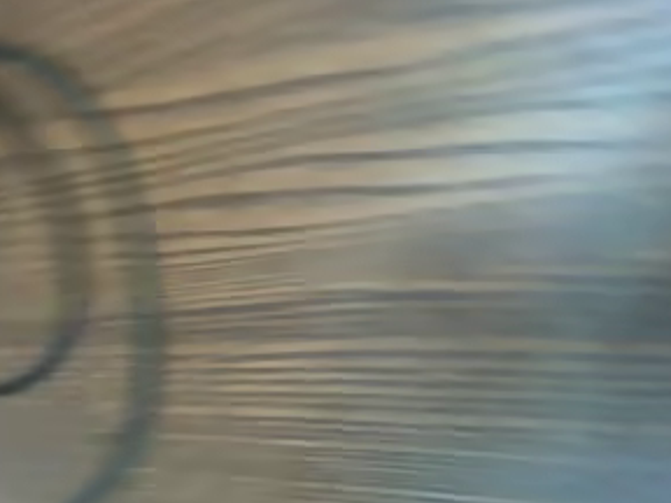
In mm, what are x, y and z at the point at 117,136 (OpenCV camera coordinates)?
(-71, -38, 244)

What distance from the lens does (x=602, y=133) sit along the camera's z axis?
0.184 meters

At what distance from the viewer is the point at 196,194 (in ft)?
0.768

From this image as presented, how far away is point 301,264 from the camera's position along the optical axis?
0.222m

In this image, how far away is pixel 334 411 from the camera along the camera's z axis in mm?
224

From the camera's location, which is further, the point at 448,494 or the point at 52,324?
the point at 52,324

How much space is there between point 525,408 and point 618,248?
48 millimetres

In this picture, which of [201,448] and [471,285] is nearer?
[471,285]

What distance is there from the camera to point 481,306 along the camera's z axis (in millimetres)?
202

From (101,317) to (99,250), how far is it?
2.4 cm

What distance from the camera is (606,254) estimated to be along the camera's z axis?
187 mm

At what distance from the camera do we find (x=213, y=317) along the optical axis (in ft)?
0.779

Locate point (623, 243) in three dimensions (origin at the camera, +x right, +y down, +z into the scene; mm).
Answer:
(69, -2, 186)

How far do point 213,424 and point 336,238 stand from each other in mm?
77

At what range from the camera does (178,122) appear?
0.233 m

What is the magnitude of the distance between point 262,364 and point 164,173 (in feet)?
0.222

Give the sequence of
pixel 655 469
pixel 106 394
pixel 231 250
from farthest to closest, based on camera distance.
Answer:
pixel 106 394, pixel 231 250, pixel 655 469

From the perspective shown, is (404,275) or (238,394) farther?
(238,394)

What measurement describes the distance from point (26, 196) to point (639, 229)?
0.654 feet

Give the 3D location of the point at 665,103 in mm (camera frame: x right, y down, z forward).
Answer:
(76, -34, 178)

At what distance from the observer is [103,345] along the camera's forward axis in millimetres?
258

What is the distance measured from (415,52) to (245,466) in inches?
5.38

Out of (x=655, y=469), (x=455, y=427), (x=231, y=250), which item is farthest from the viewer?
(x=231, y=250)
